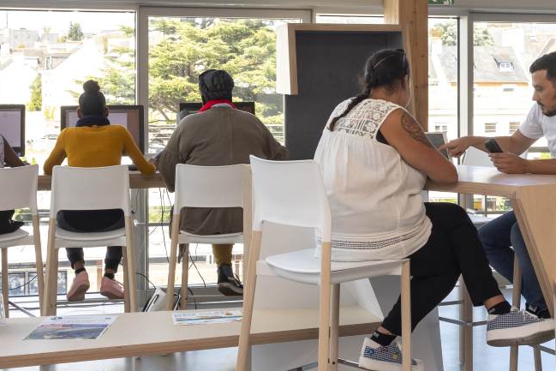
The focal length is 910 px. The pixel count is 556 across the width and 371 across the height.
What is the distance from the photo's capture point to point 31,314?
5115 mm

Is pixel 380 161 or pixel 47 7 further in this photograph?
pixel 47 7

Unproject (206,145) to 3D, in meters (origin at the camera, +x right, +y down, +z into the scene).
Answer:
(-0.40, -0.22, 5.02)

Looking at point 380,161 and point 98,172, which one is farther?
point 98,172

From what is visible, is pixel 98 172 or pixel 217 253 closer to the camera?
pixel 98 172

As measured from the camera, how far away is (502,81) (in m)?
6.85

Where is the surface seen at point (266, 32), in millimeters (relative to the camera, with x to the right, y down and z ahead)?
(-78, -1061, 6311)

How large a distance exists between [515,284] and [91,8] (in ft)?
11.6

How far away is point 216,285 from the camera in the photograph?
6.13m

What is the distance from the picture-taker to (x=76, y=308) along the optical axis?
19.5ft

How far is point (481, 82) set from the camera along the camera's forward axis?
6819mm

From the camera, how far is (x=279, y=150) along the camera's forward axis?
5.16m

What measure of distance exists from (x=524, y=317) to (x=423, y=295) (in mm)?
405

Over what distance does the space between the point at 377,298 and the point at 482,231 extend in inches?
28.8

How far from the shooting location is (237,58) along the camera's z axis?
6270 millimetres

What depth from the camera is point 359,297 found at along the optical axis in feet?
12.7

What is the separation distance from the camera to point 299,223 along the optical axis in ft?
9.39

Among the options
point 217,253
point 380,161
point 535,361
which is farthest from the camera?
point 217,253

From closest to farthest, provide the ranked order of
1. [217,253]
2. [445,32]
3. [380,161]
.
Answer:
[380,161], [217,253], [445,32]

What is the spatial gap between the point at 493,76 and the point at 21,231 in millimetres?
3703

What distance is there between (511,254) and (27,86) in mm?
3516

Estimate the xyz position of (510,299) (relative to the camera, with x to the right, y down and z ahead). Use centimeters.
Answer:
(157, 77, 616)

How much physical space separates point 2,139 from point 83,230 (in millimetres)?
713
